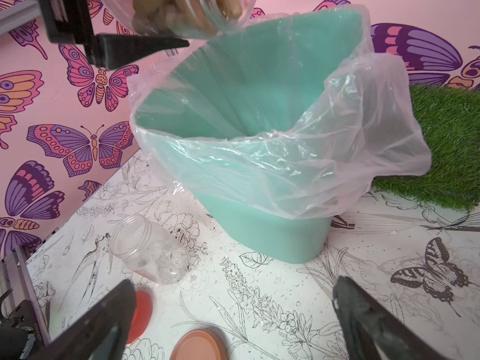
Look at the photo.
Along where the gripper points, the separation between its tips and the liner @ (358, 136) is 6.7 centimetres.
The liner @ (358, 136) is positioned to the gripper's right.
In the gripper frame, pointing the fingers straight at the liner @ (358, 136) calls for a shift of 7.9 centimetres to the right and 4.9 centimetres up.
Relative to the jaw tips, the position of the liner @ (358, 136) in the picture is higher.
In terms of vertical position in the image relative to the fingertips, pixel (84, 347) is further down.
